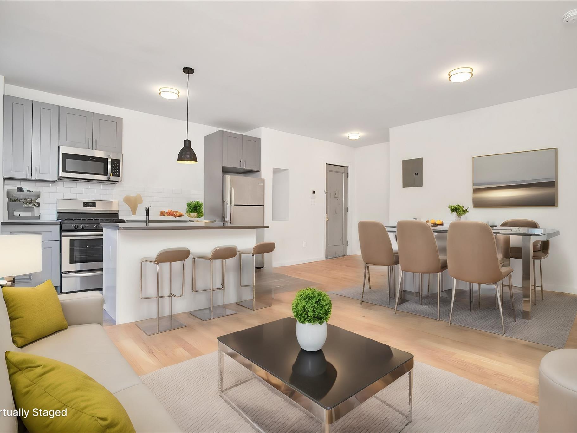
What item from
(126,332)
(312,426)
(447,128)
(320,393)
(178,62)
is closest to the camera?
(320,393)

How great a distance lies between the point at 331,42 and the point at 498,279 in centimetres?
269

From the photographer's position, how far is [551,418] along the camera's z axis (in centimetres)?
123

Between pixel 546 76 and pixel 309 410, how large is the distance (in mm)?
4605

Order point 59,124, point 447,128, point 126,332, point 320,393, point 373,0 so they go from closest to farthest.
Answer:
point 320,393 < point 373,0 < point 126,332 < point 59,124 < point 447,128

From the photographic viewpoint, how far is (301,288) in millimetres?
4625

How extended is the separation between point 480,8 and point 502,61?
1.16 meters

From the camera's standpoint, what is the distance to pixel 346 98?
4623 mm

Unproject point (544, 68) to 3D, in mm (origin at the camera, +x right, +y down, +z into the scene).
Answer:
(2890, -1671, 3534)

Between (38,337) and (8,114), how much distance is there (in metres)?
3.60

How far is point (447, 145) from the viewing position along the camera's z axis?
533cm

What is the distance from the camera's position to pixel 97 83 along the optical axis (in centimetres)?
418

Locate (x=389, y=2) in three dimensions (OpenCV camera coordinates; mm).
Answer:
(788, -1672, 2489)

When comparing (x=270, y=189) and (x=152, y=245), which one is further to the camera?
(x=270, y=189)

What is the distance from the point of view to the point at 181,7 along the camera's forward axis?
8.55ft

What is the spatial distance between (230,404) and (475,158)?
16.2 feet

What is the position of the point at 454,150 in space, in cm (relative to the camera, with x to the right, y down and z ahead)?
(275, -109, 524)

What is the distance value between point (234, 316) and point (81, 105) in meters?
3.86

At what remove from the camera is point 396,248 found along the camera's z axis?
6.02m

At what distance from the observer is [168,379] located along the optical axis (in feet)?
6.89

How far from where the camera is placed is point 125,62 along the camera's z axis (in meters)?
3.60

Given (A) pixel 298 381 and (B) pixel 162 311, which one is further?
(B) pixel 162 311
